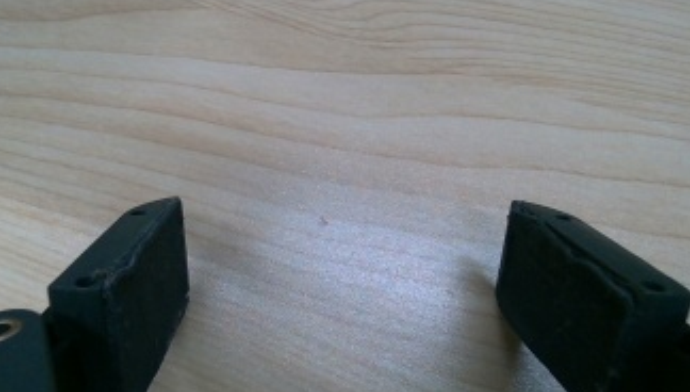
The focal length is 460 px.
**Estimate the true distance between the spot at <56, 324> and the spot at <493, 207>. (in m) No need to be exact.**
0.10

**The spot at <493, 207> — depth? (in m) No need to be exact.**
0.12

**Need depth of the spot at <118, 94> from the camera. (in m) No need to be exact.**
0.13

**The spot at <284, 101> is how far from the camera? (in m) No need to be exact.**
0.13

